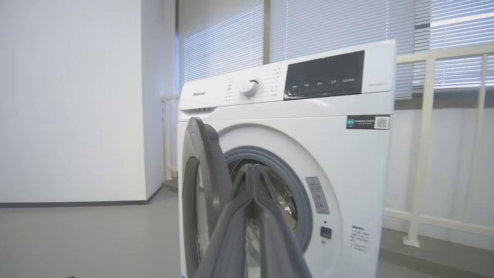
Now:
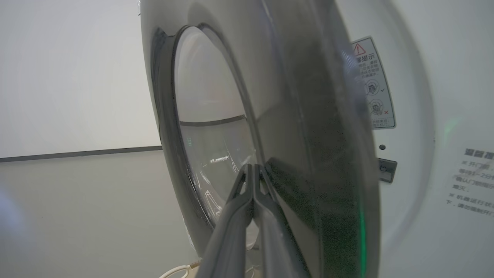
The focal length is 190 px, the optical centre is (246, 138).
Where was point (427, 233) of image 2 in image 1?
[345, 261]
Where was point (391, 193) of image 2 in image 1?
[331, 244]
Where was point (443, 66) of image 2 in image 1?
[340, 195]
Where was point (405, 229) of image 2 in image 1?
[338, 260]
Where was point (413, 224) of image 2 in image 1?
[340, 257]
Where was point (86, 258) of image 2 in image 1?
out of view
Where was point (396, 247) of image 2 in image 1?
[335, 270]
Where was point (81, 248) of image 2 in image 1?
out of view
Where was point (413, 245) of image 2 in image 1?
[341, 268]
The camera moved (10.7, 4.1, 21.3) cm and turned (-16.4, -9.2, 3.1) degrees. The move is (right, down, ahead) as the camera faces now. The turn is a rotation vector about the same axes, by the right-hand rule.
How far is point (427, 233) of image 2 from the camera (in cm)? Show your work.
Same point in image 1: (345, 261)
Lens distortion: too large to triangulate
Depth by eye ≈ 13.4 cm
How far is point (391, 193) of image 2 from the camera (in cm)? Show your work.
Same point in image 1: (331, 244)
Lens distortion: small
Corrected for the turn = (331, 244) rotated by (16.4, 9.2, -3.1) degrees = (363, 182)
Shift in x = 363 - 391 = -28 px
Pixels from centre = 363 - 246 = 117 px
Depth = (focal length · move right - pixels from centre · move ahead) / shift = (190 · 10.7 - 117 · 21.3) / (-28) = (2033 - 2492.1) / (-28) = -459.1 / (-28) = 16.4 cm
